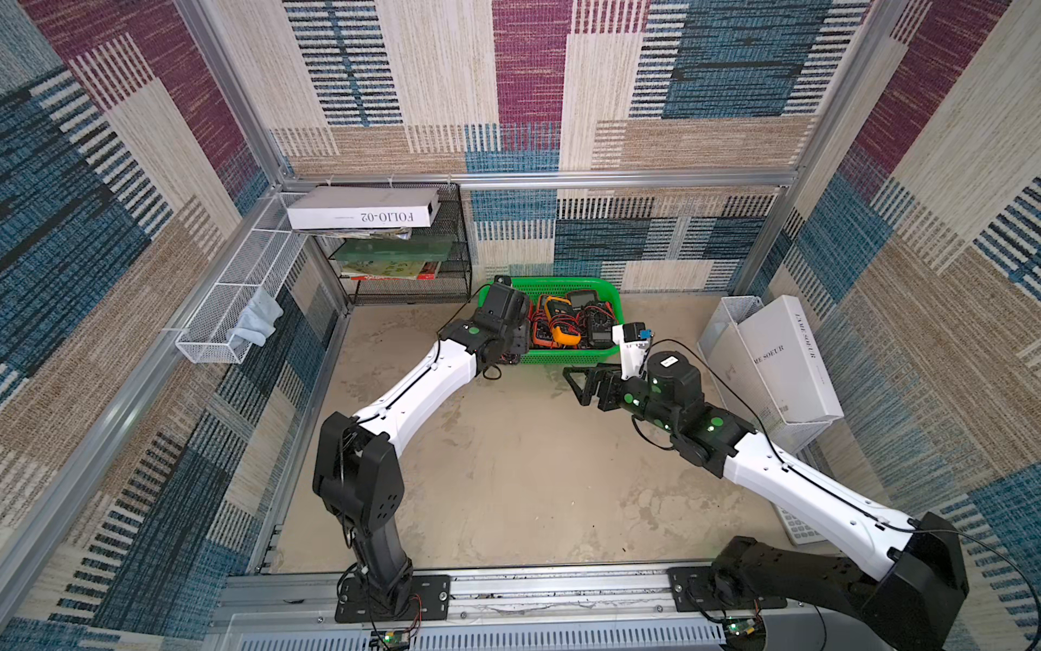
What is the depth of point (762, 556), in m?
0.626
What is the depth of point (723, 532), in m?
0.823
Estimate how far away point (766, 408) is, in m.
0.829
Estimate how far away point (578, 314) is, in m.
1.044
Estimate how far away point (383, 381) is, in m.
1.061
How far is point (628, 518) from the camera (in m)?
0.841
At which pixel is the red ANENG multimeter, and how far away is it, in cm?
(578, 299), 109.2 cm
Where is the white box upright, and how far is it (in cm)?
(782, 345), 85.1 cm
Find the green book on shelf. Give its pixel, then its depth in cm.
(386, 257), 94.8 cm
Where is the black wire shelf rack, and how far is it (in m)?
(456, 278), 1.030 m
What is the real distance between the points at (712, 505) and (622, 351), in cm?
43.9
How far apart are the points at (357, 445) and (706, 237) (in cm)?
101.9
